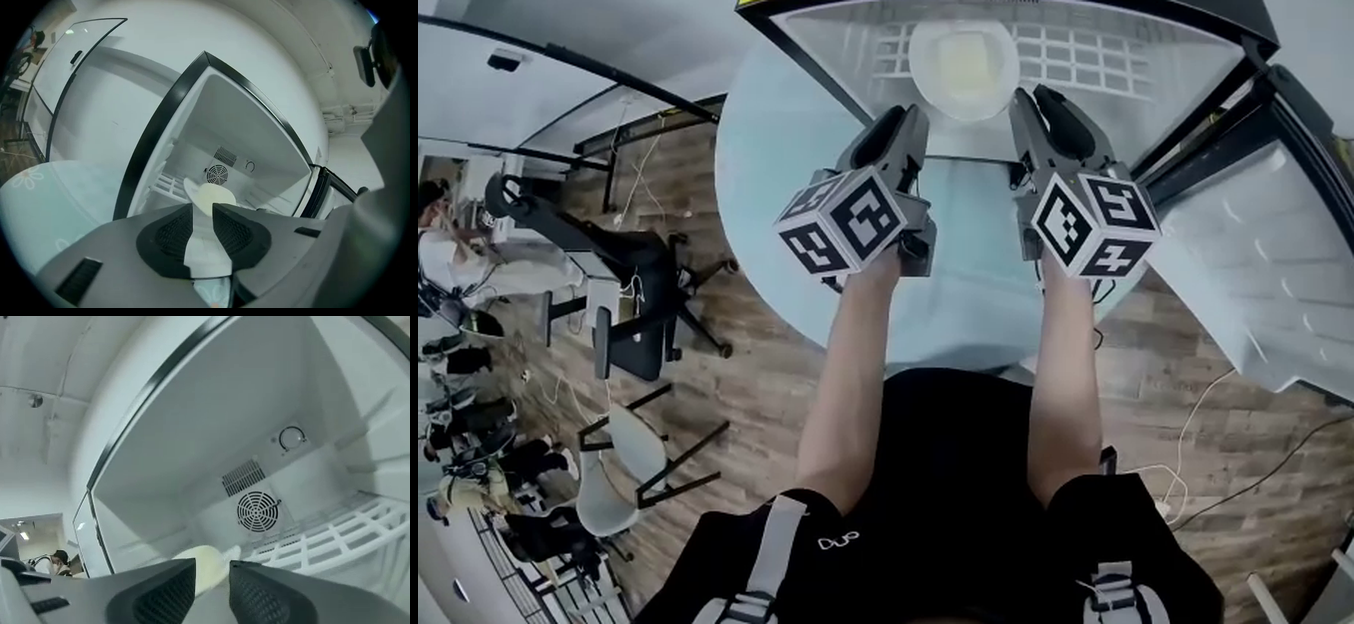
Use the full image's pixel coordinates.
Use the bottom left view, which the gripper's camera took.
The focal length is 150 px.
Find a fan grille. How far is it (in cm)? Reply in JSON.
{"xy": [257, 510], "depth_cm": 28.2}
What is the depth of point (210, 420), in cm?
18.7
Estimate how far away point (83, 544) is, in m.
1.418
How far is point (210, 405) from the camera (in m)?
0.161
